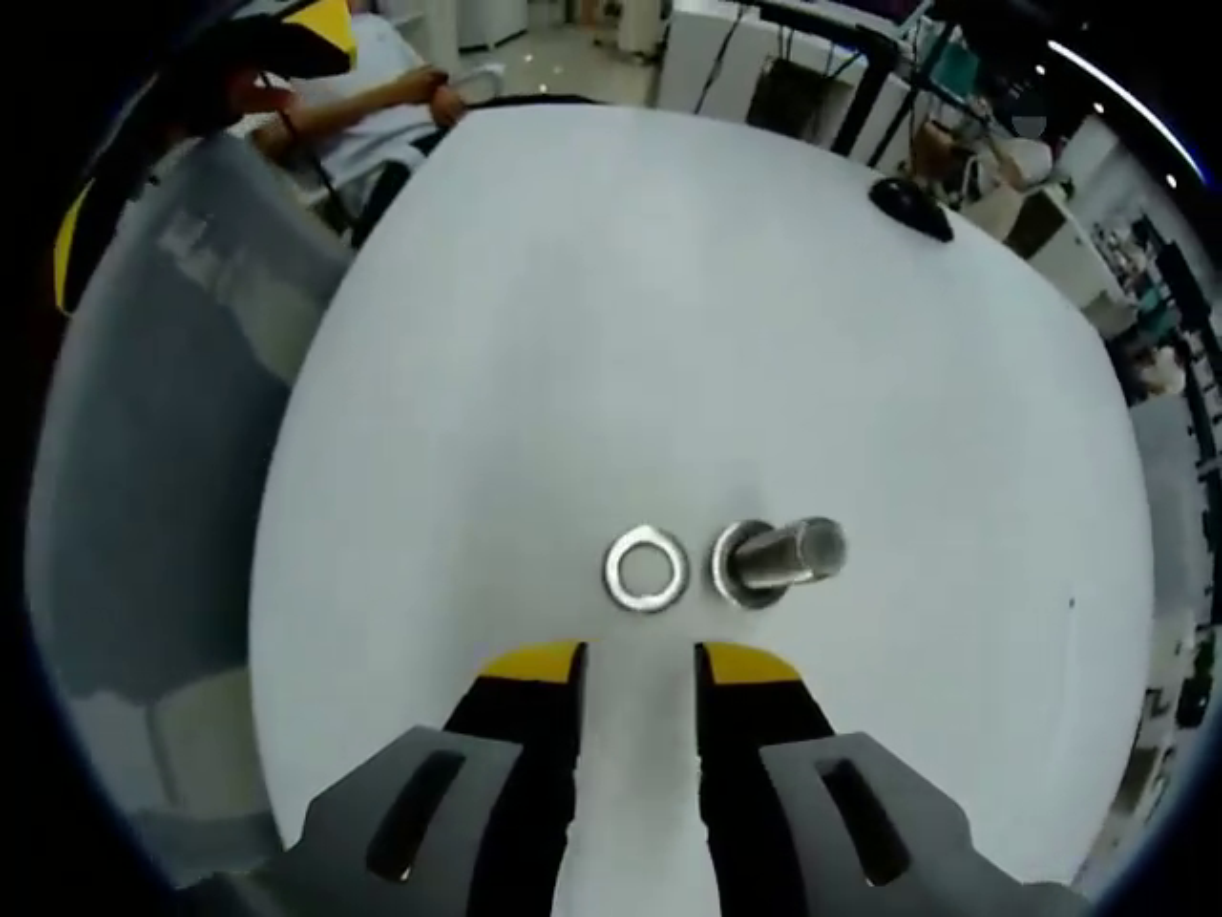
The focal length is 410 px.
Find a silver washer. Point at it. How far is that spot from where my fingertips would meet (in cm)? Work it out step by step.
Where the fingertips would meet: at (636, 650), depth ≈ 12.5 cm
Silver washer: at (642, 535), depth ≈ 16.3 cm
Ahead = object depth - fingertip depth = 16.3 - 12.5 = 3.8 cm
Right of the fingertips ≈ 0.3 cm
Down from the fingertips ≈ -3.3 cm
Total distance = √(ahead² + right² + down²) = √(3.8² + 0.3² + (-3.3)²) = 5.0 cm
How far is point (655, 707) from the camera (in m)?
0.14
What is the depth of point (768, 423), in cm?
18.6
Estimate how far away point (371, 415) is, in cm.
17.3
